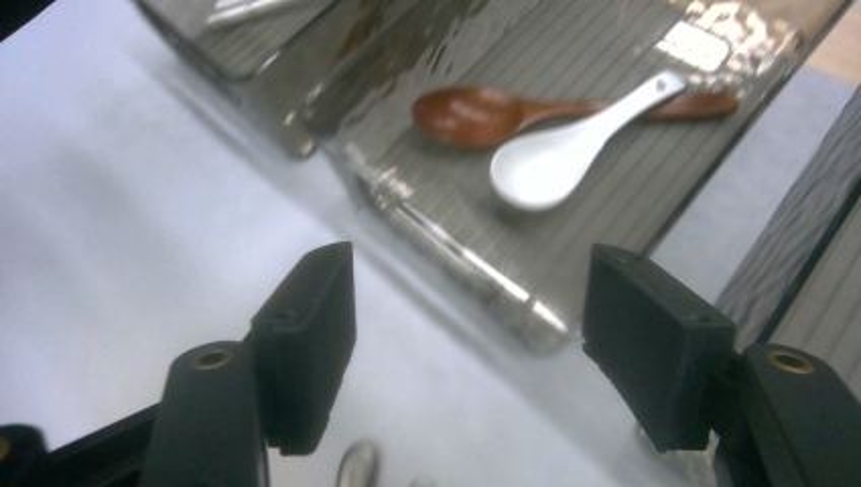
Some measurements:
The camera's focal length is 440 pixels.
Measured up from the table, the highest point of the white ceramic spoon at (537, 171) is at 2.5 cm.
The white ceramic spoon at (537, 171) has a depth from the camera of 23.5 cm.
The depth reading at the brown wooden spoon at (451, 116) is 24.7 cm.
